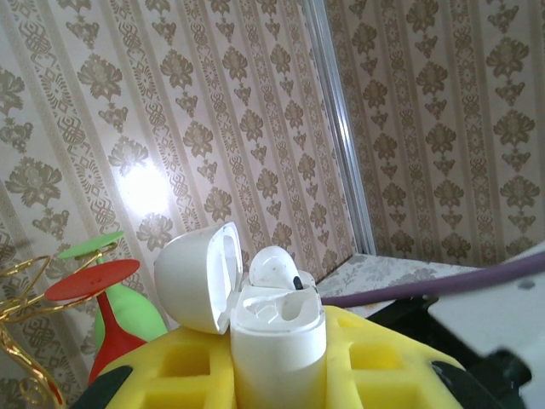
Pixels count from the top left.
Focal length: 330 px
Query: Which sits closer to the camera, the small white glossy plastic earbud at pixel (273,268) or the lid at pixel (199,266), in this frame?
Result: lid
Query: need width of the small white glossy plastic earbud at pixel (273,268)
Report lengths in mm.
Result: 12
